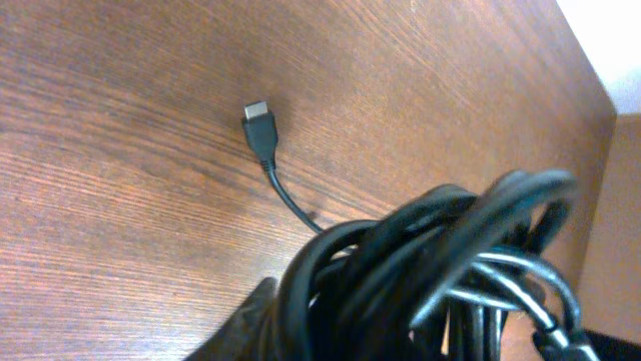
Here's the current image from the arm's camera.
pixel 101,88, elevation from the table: 0.0 inches
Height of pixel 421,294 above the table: 6.8 inches
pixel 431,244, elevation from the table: 6.6 inches
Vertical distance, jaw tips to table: 5.7 inches
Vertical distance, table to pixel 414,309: 6.8 inches
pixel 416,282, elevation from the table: 6.7 inches
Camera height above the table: 8.7 inches
